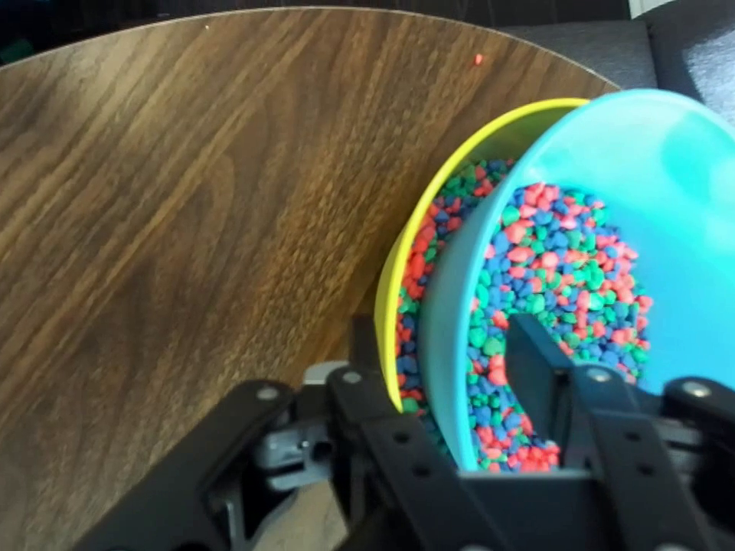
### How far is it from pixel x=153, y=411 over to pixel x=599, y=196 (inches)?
Estimated: 8.1 in.

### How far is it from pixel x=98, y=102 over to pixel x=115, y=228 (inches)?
Estimated: 1.8 in.

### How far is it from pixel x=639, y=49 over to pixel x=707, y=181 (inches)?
Estimated: 49.9 in.

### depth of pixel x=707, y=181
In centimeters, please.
22.9 cm.

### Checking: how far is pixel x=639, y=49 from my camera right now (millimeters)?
Close to 1303 mm.

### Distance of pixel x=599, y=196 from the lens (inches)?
It's roughly 9.8 in from the lens.

